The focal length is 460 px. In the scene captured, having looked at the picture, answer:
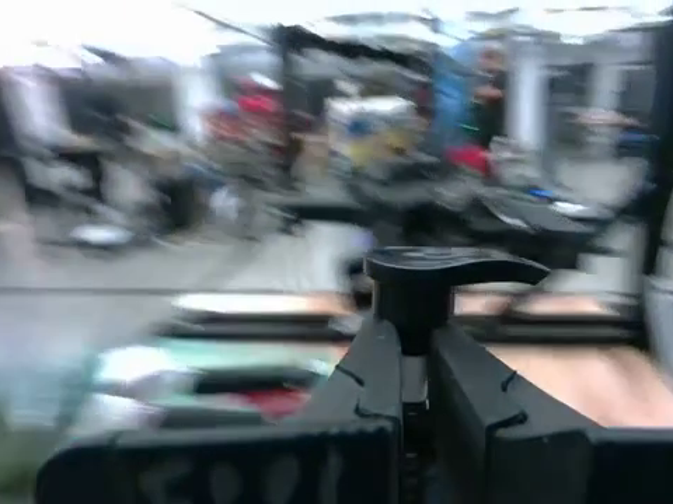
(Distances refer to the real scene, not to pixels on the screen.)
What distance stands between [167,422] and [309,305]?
39.3cm

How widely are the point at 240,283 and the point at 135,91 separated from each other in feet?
6.586

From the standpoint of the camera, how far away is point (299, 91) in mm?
1092

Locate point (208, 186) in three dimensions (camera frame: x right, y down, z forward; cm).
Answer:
(-115.6, -59.3, 425.7)

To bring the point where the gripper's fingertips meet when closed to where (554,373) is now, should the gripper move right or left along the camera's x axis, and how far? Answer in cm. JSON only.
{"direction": "right", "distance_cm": 27.2}

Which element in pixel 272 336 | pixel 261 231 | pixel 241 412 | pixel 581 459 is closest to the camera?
pixel 581 459

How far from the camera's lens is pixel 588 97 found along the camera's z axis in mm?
3167

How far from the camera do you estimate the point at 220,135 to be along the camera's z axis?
4121 mm

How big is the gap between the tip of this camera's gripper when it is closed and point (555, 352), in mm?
612

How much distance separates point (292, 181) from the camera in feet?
3.720

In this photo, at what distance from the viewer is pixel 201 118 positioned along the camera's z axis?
4081mm

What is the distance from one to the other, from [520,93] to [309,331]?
3.047 metres

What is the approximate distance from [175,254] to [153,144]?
38.78 inches

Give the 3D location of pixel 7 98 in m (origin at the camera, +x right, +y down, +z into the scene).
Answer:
(-2.706, -1.269, 3.991)

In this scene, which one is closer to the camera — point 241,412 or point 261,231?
point 241,412

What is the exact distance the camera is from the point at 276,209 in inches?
42.47

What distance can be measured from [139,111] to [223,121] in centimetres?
70.5

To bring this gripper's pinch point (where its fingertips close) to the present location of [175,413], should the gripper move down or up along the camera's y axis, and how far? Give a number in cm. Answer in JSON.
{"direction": "down", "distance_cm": 14.0}

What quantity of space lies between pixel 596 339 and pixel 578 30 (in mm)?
3137

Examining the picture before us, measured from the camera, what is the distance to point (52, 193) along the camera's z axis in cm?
426.9

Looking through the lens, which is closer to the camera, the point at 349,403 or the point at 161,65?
the point at 349,403

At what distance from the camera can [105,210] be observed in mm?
4312

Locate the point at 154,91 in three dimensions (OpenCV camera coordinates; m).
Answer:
(-1.534, -1.366, 4.009)

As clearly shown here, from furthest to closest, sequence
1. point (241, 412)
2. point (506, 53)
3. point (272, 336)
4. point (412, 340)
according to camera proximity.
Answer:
point (506, 53) > point (272, 336) > point (241, 412) > point (412, 340)

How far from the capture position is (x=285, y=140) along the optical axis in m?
1.099

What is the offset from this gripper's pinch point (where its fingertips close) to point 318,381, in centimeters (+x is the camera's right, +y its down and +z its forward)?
(-3.9, 12.8, 41.4)

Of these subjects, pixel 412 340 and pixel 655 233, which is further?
pixel 655 233
